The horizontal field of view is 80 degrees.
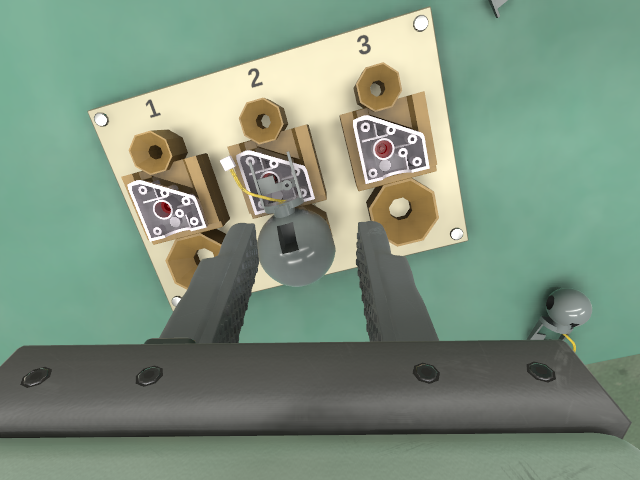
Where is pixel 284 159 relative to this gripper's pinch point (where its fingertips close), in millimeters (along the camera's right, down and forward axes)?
(-14, -46, 48)

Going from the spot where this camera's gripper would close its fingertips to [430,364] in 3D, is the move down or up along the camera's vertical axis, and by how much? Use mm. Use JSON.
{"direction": "down", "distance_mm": 22}

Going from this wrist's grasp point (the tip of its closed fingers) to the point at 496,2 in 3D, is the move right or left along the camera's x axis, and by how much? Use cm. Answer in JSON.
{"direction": "right", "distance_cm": 10.0}

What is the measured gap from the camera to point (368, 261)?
5.11 inches

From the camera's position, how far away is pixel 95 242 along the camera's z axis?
0.25 m

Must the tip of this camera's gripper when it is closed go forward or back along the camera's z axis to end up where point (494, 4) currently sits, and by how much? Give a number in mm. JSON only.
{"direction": "forward", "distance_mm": 39}

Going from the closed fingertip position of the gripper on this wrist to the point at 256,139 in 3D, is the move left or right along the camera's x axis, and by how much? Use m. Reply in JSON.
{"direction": "left", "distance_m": 0.028}

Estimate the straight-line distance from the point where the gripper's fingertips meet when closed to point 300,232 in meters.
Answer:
0.03

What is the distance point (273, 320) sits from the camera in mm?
268

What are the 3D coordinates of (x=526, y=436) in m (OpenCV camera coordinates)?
(0.032, 0.030, 0.058)

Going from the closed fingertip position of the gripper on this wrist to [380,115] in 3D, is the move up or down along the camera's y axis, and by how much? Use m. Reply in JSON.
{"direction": "up", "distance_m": 0.066}

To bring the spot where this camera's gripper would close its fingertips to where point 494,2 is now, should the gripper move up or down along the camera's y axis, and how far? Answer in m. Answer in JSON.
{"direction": "up", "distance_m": 0.127}

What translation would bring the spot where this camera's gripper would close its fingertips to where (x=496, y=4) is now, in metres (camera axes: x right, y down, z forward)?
(0.100, -0.127, 0.040)

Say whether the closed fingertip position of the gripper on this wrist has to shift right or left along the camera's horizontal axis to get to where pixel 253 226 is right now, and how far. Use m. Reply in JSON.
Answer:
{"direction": "left", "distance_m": 0.022}

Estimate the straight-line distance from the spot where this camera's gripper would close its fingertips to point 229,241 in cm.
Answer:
3.5

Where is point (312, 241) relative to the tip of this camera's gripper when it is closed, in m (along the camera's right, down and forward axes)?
(0.002, 0.000, 0.025)

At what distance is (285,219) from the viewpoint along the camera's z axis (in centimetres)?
19.3
